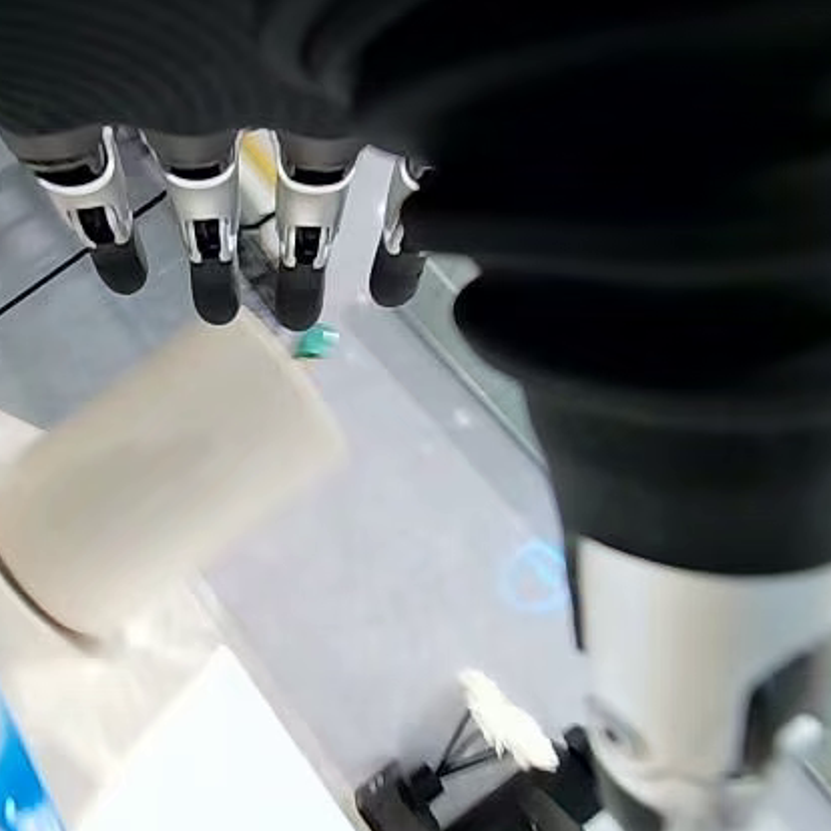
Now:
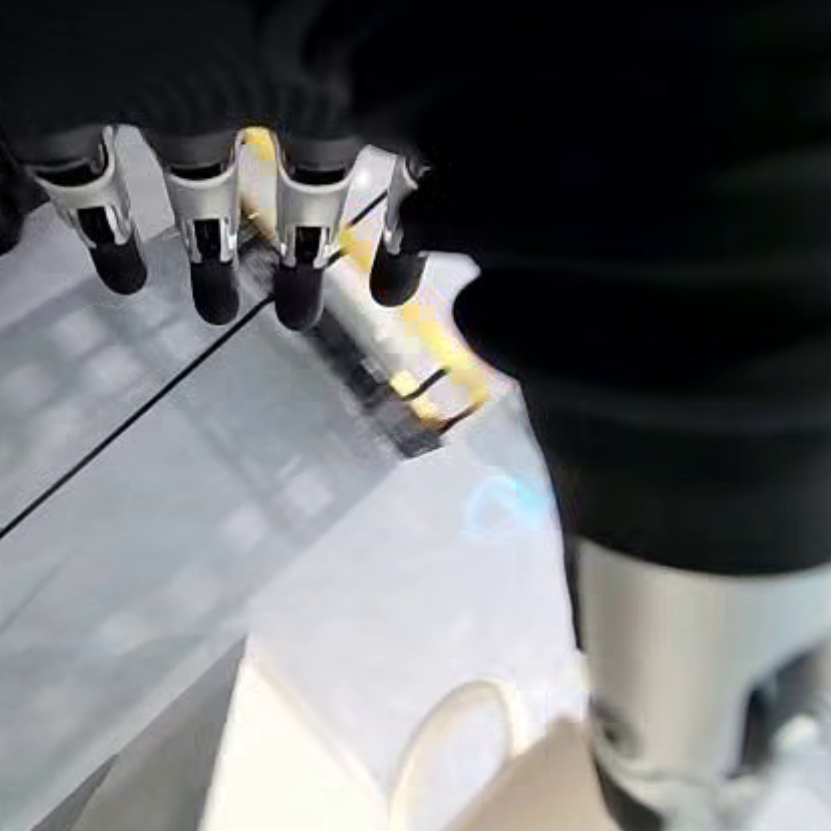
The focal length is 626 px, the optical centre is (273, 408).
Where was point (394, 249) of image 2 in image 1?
on the gripper
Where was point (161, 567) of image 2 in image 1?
[55, 411]
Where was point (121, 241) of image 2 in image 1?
on the gripper
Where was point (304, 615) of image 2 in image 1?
hidden
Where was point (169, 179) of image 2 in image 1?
on the gripper
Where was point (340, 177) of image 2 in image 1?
on the gripper
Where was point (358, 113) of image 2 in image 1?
on the gripper
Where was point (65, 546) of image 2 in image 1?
out of view
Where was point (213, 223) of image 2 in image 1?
on the gripper
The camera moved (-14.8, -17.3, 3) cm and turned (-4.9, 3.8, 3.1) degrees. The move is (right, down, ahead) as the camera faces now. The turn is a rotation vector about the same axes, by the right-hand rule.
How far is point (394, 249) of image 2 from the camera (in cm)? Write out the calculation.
In image 1: it moves with the camera, so can't triangulate
Depth by eye ≈ 15.5 cm
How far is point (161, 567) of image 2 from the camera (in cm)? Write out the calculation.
In image 1: (55, 411)
Lens distortion: small
Without the rotation = (55, 411) rotated by (4.9, -3.8, -3.1) degrees = (6, 370)
Disparity in y = 370 − 567 = -197 px
Pixels from centre = 370 − 408 = -38 px
Depth = (focal length × move down − pixels from centre × move ahead) / disparity = (626 × (-17.3) − (-38) × 3) / (-197) = (-10829.8 − (-114)) / (-197) = -10715.8 / (-197) = 54.4 cm
